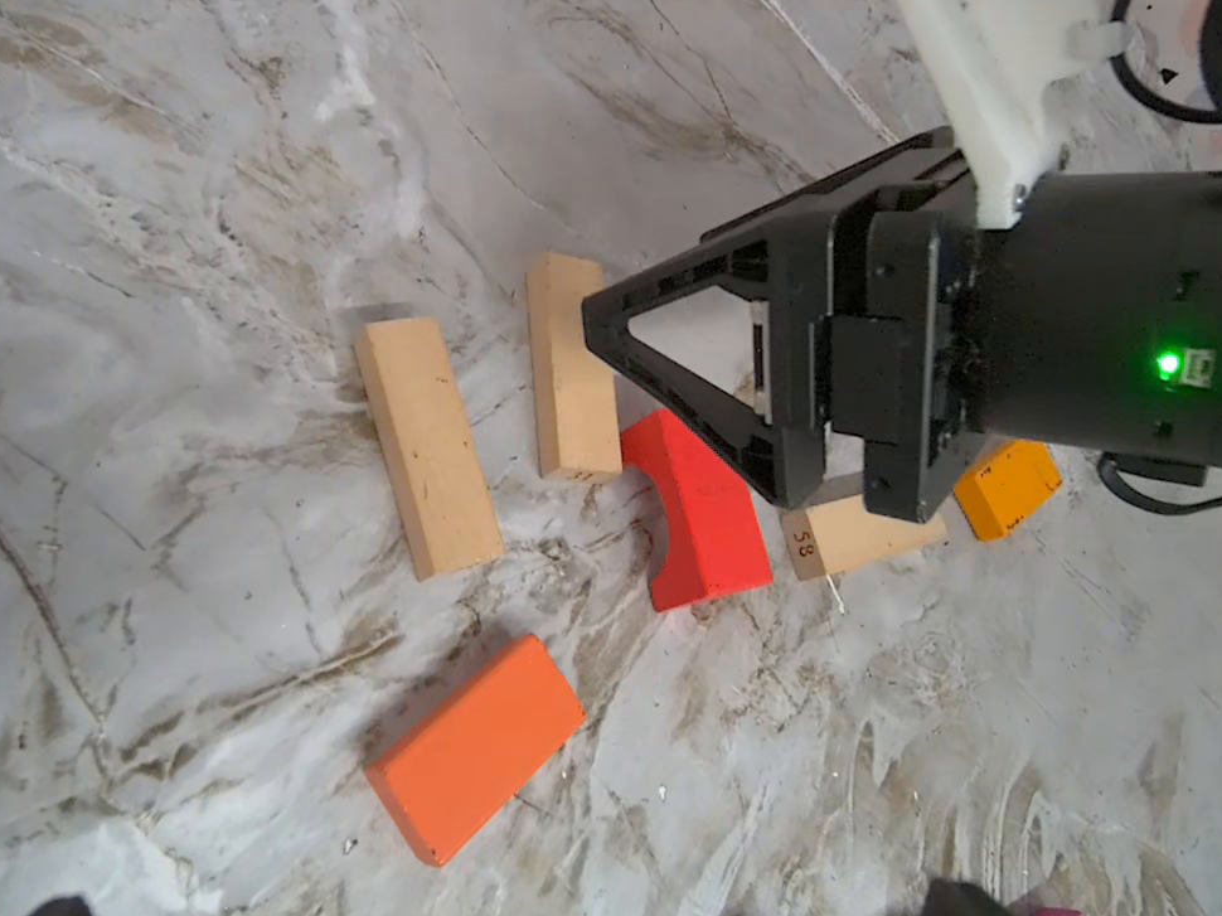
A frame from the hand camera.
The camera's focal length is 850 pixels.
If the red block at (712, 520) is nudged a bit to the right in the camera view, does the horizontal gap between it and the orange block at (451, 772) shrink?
no
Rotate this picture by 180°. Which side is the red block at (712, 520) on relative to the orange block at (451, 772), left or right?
left
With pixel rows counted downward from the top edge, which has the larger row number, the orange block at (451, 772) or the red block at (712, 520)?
the orange block
